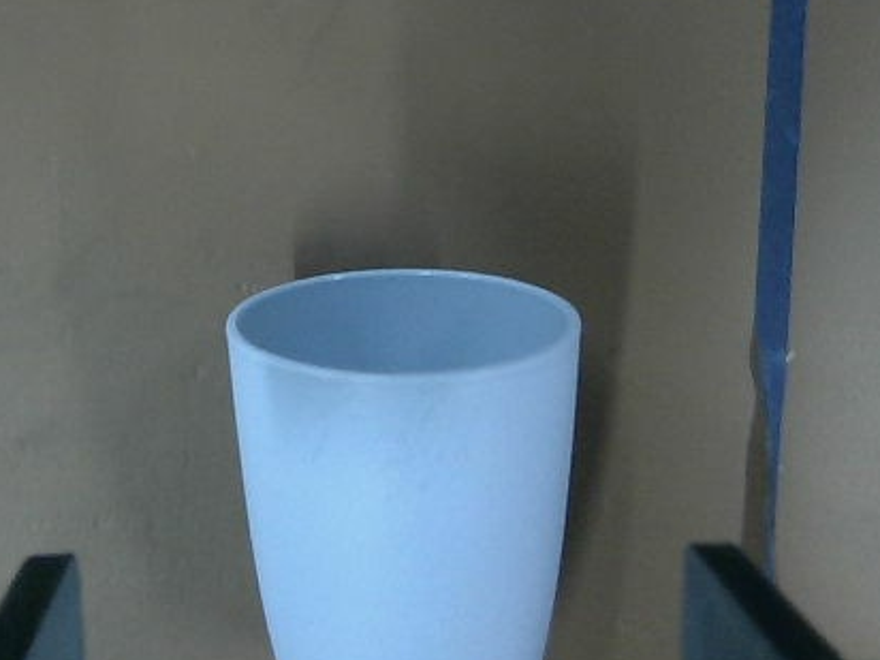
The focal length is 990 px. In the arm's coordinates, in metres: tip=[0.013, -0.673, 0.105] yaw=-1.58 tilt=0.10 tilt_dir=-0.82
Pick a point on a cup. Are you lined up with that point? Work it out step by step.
Cup: pixel (409, 394)
Where the gripper would land: (345, 489)
Offset right in the image ≈ 0.012 m
Offset up in the image ≈ 0.020 m
Image right, in the arm's axes = (cos(yaw), sin(yaw)) = (cos(-1.58), sin(-1.58)) = (-0.009, -1.000)
Image up, in the arm's axes = (-sin(yaw), cos(yaw)) = (1.000, -0.009)
Move = offset right · image right + offset up · image up = 0.012 · (-0.009, -1.000) + 0.020 · (1.000, -0.009) = (0.020, -0.012) m
Target = tip + move = (0.013, -0.673) + (0.020, -0.012) = (0.033, -0.685) m
Distance to move = √(0.020² + (-0.012)²) = 0.023 m
Lined up (within 0.02 m)? 0.023 ≥ 0.02, so no
